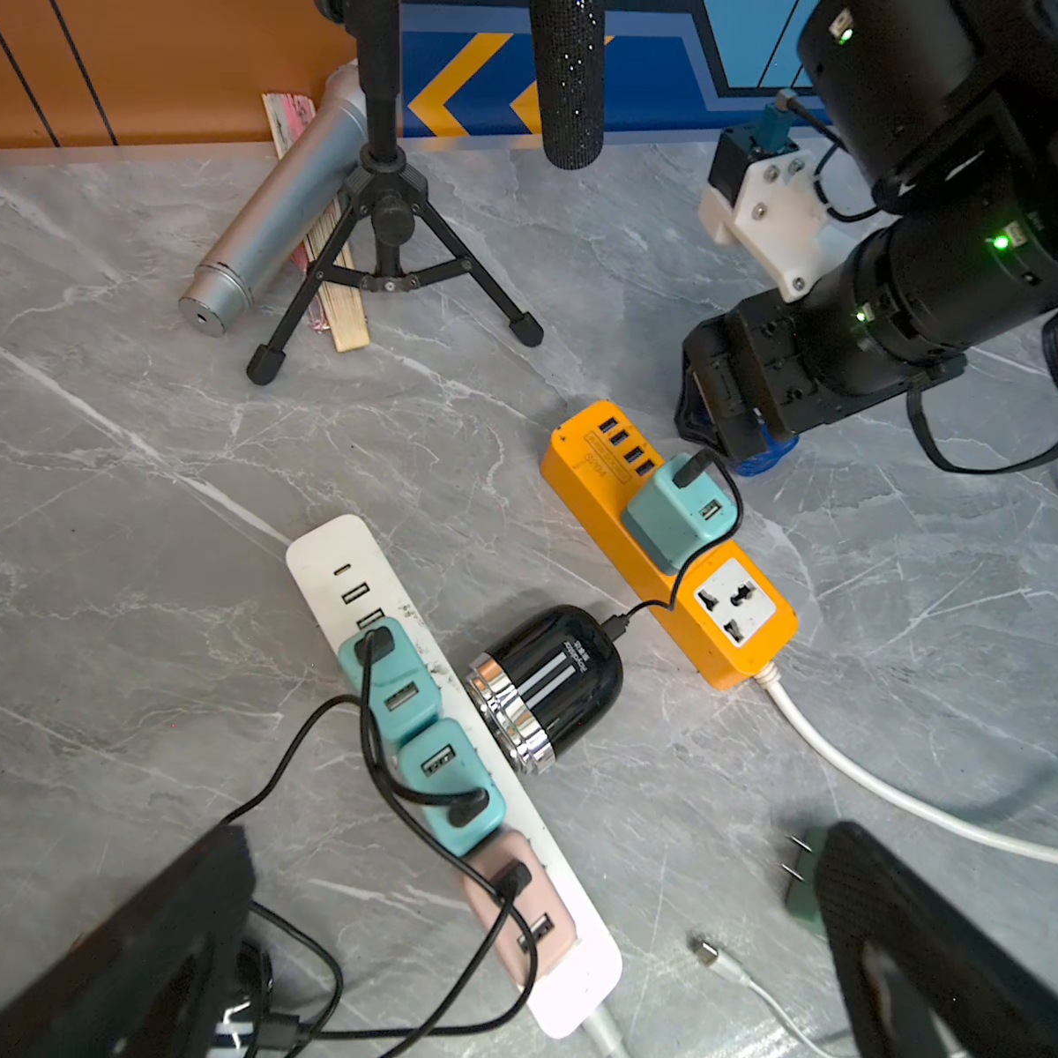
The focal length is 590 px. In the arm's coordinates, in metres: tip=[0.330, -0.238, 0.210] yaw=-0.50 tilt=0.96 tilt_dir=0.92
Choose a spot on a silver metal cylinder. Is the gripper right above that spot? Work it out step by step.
Silver metal cylinder: pixel (237, 270)
Spot straight below the gripper: (465, 850)
Offset right in the image ≈ -0.134 m
Offset up in the image ≈ 0.258 m
Image right, in the arm's axes = (cos(yaw), sin(yaw)) = (cos(-0.50), sin(-0.50)) = (0.878, -0.479)
Image up, in the arm's axes = (-sin(yaw), cos(yaw)) = (0.479, 0.878)
Move = offset right · image right + offset up · image up = -0.134 · (0.878, -0.479) + 0.258 · (0.479, 0.878) = (0.006, 0.291) m
New position = tip + move = (0.330, -0.238) + (0.006, 0.291) = (0.336, 0.053) m
Length of the move = √(0.006² + 0.291²) = 0.291 m
Lined up (within 0.02 m)? 0.291 ≥ 0.02, so no
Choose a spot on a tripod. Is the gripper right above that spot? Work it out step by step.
Tripod: pixel (384, 185)
Spot straight below the gripper: (465, 850)
Offset right in the image ≈ -0.059 m
Offset up in the image ≈ 0.281 m
Image right, in the arm's axes = (cos(yaw), sin(yaw)) = (cos(-0.50), sin(-0.50)) = (0.878, -0.479)
Image up, in the arm's axes = (-sin(yaw), cos(yaw)) = (0.479, 0.878)
Move = offset right · image right + offset up · image up = -0.059 · (0.878, -0.479) + 0.281 · (0.479, 0.878) = (0.083, 0.275) m
New position = tip + move = (0.330, -0.238) + (0.083, 0.275) = (0.413, 0.037) m
Length of the move = √(0.083² + 0.275²) = 0.287 m
Lined up (within 0.02 m)? 0.287 ≥ 0.02, so no
